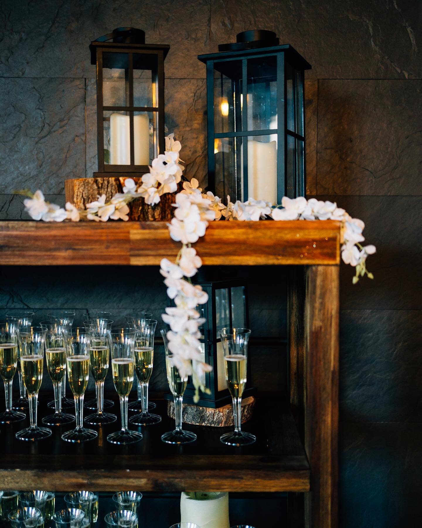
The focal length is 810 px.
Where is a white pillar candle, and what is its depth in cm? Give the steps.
Location: (262, 170)
Opposite edges: (260, 141), (263, 199)
Size in the image = sqrt((263 - 260)^2 + (199 - 141)^2) = 58 px
Actual size: about 11.2 cm
Distance = focal length * actual size / size in the image = 810 * 11.2 / 58 = 156.4 cm
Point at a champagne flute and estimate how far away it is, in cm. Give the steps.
Location: (236, 380)
Opposite edges: (234, 328), (238, 445)
Size in the image = sqrt((238 - 234)^2 + (445 - 328)^2) = 117 px
Actual size: about 21.5 cm
Distance = focal length * actual size / size in the image = 810 * 21.5 / 117 = 148.8 cm
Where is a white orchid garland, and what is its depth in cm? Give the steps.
Location: (191, 232)
Opposite edges: (27, 211), (373, 253)
Size in the image = sqrt((373 - 27)^2 + (253 - 211)^2) = 349 px
Actual size: about 60.9 cm
Distance = focal length * actual size / size in the image = 810 * 60.9 / 349 = 141.3 cm
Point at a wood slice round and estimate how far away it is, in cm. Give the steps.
Location: (114, 186)
Opposite edges: (64, 185), (174, 208)
Size in the image = sqrt((174 - 64)^2 + (208 - 185)^2) = 112 px
Actual size: about 20.7 cm
Distance = focal length * actual size / size in the image = 810 * 20.7 / 112 = 149.7 cm
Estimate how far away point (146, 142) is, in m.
1.57
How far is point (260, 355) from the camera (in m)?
1.88
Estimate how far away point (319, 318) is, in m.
1.41
